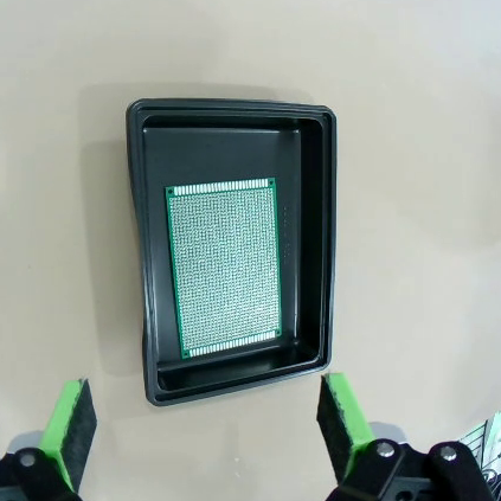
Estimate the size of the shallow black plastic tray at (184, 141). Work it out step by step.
Physical size ≈ 18.7 cm
Edge pixels: (230, 101), (238, 388)
Size in the image = √((238 - 230)² + (388 - 101)²) = 287 px
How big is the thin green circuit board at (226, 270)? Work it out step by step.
Physical size ≈ 11.9 cm
Edge pixels: (219, 182), (233, 347)
Size in the image = √((233 - 219)² + (347 - 182)²) = 166 px
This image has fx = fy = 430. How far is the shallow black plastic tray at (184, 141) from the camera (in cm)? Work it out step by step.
Distance from the camera = focal length · physical size / size in the image = 430 · 18.7 / 287 = 28.0 cm
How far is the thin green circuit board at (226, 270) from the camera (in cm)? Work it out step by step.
Distance from the camera = focal length · physical size / size in the image = 430 · 11.9 / 166 = 30.8 cm
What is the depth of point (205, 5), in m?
0.260
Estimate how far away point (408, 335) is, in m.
0.377
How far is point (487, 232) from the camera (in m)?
0.403
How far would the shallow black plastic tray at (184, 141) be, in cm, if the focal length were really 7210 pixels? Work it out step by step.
Distance from the camera = focal length · physical size / size in the image = 7210 · 18.7 / 287 = 469.8 cm
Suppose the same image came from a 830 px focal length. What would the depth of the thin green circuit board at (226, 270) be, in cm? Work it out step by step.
Distance from the camera = focal length · physical size / size in the image = 830 · 11.9 / 166 = 59.5 cm
